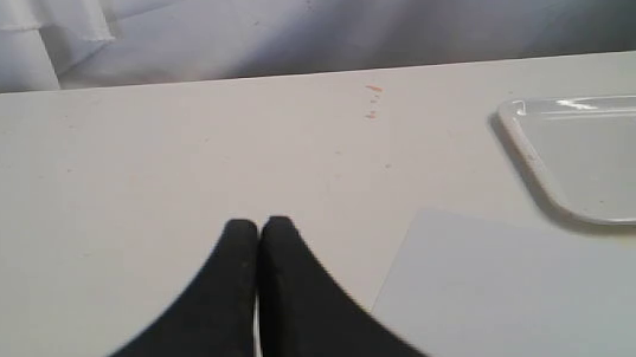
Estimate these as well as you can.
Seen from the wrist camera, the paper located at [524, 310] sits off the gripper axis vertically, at 157 millimetres down.
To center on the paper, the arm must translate right.
